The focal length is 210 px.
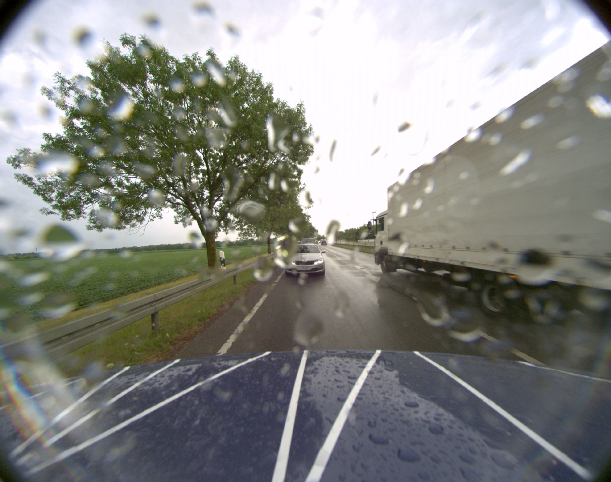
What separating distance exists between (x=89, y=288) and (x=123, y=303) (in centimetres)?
808

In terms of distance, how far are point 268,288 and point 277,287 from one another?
344 millimetres

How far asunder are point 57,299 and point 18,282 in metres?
17.4

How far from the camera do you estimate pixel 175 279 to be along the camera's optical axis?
1861 cm

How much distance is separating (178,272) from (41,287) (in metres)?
9.39

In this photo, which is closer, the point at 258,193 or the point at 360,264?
the point at 360,264

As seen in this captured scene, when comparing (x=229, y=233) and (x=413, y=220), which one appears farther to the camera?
(x=229, y=233)

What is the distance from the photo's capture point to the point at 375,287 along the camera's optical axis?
284 inches

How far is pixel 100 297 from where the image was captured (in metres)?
12.5

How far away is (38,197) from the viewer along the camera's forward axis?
8.24 metres

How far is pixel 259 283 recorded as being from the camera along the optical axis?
27.6 ft

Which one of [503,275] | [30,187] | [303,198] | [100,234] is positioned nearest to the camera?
[503,275]

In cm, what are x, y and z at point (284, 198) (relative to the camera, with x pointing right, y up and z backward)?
(-147, 299, -1433)

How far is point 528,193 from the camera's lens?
9.68 ft

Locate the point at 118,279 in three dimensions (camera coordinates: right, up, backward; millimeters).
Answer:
(-16905, -3234, -19308)

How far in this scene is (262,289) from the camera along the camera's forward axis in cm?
753

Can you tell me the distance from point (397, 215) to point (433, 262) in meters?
2.84

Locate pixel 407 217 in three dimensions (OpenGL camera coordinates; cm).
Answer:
(302, 77, -643)

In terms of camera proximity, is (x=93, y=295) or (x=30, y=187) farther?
(x=93, y=295)

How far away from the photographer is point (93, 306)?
1135 cm

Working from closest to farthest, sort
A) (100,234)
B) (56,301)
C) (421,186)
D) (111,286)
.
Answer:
(421,186)
(100,234)
(56,301)
(111,286)

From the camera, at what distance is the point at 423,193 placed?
17.8ft

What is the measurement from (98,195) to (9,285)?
70.3 ft
